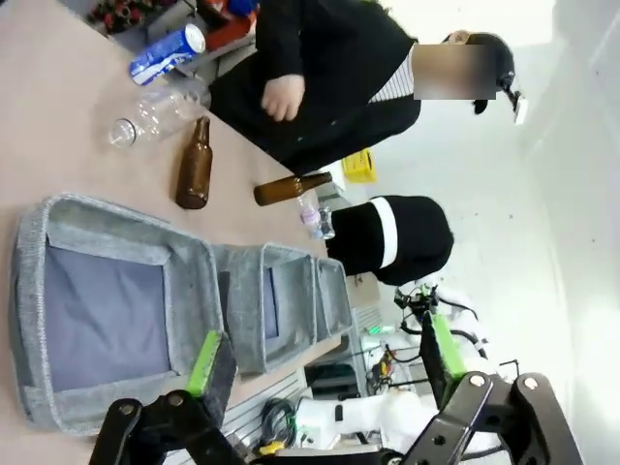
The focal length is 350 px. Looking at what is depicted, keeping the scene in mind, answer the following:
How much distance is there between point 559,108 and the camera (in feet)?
6.912

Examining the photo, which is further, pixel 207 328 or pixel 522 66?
pixel 522 66

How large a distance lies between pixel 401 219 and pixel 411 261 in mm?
233

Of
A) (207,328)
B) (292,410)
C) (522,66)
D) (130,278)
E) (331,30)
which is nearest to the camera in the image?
(130,278)

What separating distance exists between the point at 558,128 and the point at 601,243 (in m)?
0.969

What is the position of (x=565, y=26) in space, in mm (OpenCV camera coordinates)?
(1664, -1389, 1552)

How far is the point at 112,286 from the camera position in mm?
387

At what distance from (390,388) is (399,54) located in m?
2.133

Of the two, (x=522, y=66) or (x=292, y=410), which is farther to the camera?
(x=522, y=66)

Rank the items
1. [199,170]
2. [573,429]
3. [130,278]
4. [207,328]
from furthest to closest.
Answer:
[573,429] > [199,170] > [207,328] > [130,278]

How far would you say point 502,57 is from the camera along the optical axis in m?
0.713

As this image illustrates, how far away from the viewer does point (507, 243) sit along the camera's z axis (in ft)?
10.238

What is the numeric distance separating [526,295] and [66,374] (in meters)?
3.649

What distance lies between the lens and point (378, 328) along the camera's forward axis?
2518 millimetres

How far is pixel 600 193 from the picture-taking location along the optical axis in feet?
6.163

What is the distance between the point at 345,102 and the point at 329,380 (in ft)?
6.528

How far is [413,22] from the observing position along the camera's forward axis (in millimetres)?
2598

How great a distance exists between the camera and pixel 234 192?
752 mm

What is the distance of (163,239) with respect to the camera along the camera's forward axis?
0.457 metres

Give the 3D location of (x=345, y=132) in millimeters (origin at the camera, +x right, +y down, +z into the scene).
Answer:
(97, -304, 975)

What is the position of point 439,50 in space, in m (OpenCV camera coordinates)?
(0.317, -0.466, 0.749)

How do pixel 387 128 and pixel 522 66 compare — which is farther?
pixel 522 66

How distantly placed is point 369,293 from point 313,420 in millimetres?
1780
